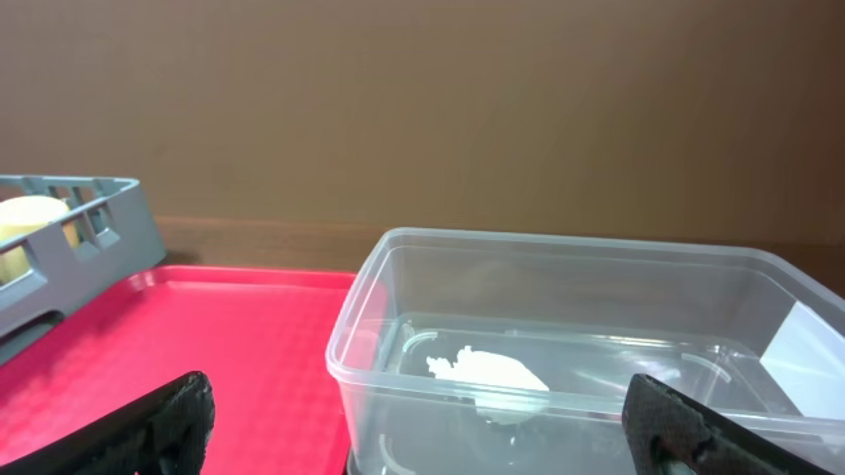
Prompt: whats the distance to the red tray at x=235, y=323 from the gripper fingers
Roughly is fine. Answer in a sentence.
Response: The separation between the fingertips and the red tray measures 372 millimeters.

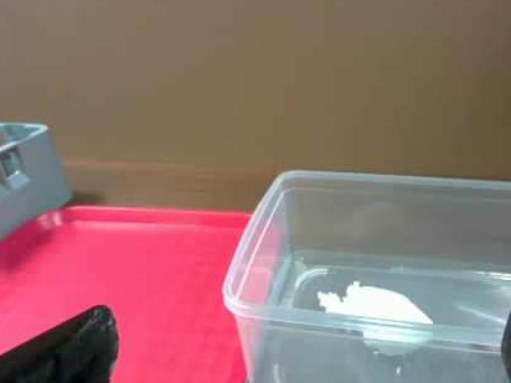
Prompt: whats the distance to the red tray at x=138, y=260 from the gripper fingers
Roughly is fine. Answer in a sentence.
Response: The separation between the fingertips and the red tray measures 372 millimeters.

